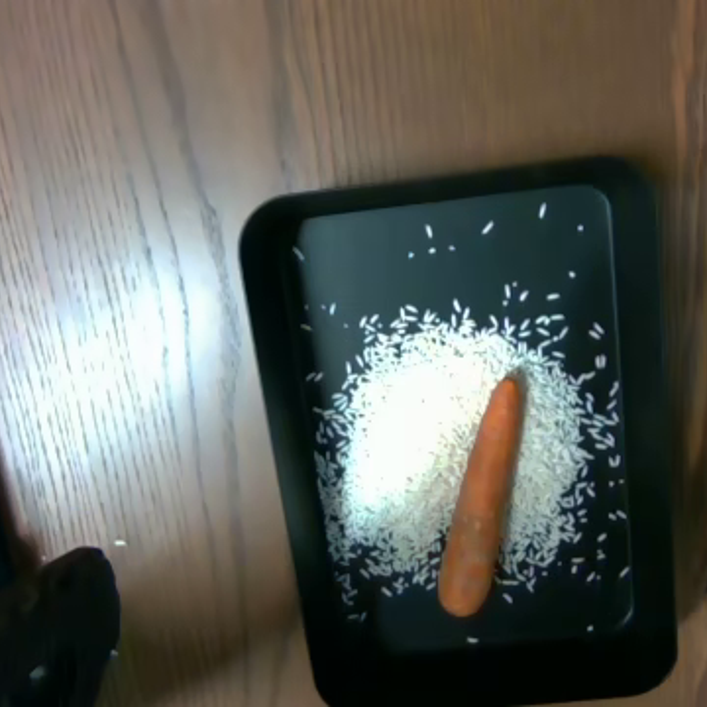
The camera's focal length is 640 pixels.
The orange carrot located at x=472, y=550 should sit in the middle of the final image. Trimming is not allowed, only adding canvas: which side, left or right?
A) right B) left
A
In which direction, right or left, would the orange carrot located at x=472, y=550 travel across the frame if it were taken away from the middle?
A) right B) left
A
